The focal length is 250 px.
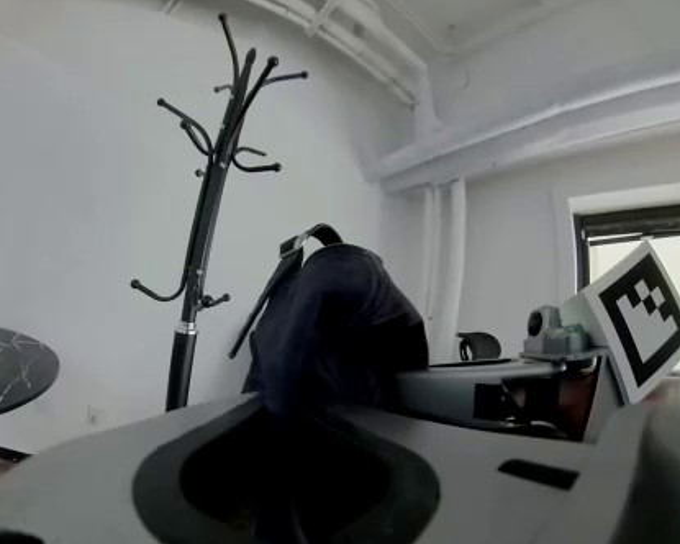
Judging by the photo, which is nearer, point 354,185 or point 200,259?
point 200,259

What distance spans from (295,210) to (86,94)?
1.259 meters

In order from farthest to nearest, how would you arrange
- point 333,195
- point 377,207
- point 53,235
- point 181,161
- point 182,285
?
point 377,207, point 333,195, point 181,161, point 53,235, point 182,285

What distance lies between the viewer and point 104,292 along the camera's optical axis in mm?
723

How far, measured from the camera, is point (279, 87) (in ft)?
4.260

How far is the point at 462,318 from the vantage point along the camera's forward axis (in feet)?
4.966

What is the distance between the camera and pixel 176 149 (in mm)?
923

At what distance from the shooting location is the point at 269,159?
49.04 inches

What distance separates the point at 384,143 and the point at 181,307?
1.888 meters

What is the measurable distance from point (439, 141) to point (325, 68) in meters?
1.020

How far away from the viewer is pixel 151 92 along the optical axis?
0.823 metres

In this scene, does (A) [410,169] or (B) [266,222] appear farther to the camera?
(A) [410,169]

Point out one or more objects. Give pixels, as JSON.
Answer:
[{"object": "dark bag", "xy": [333, 321]}]

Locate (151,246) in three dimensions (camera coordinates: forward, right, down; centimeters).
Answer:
(86.1, -80.2, -11.4)

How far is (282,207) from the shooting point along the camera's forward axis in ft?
4.245

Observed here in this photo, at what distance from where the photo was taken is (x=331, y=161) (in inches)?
60.60

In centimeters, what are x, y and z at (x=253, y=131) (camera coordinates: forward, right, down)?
(118.3, -44.1, -77.6)

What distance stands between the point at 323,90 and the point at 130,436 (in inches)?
78.14
